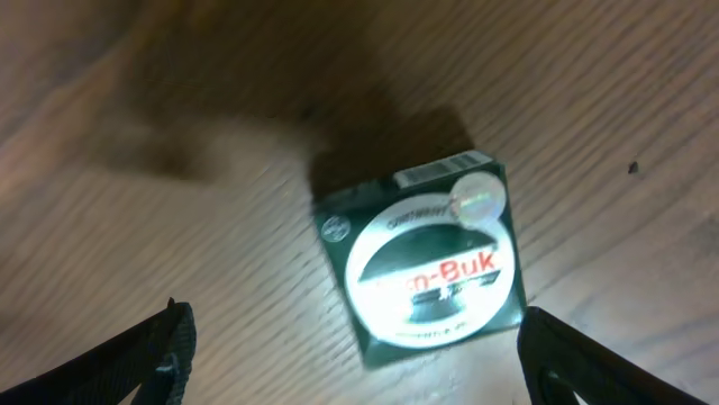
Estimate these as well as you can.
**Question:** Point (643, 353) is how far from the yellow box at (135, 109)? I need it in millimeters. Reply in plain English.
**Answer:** I can't answer that: there isn't a yellow box in the photo.

